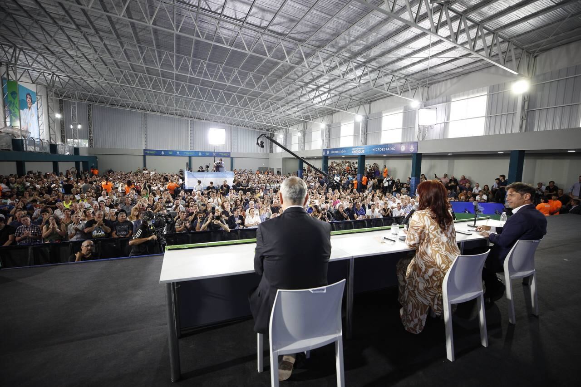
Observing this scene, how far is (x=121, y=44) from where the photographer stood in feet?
38.0

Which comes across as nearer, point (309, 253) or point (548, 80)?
point (309, 253)

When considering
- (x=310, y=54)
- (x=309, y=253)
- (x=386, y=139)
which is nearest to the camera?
(x=309, y=253)

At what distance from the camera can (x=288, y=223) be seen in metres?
1.64

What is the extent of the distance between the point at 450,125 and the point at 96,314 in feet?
50.7

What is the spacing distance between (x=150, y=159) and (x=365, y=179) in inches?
797

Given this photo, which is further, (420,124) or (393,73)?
(393,73)

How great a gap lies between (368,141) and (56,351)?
18.5 metres

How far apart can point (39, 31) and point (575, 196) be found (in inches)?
882

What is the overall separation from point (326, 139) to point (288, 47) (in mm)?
12556

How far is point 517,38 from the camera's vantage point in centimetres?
897

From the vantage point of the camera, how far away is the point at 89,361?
2.12 m

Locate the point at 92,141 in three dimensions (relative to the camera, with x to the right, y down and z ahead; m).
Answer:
(-17.39, -4.54, 22.62)

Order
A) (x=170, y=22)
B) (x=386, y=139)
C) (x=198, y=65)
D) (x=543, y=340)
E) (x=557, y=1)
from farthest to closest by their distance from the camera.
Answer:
1. (x=386, y=139)
2. (x=198, y=65)
3. (x=170, y=22)
4. (x=557, y=1)
5. (x=543, y=340)

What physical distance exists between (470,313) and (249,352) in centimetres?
246

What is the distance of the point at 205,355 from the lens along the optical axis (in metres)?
2.24

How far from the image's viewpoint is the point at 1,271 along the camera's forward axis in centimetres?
362

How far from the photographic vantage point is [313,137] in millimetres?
25188

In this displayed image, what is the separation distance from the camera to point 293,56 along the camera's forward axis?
11.3 meters

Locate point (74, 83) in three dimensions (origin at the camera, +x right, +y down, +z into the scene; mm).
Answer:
(-15476, -7876, 18484)

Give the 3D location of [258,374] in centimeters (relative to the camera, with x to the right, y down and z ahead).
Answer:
(-25, 143, 203)

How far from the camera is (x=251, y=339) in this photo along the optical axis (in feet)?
8.03

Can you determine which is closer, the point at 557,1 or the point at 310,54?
the point at 557,1
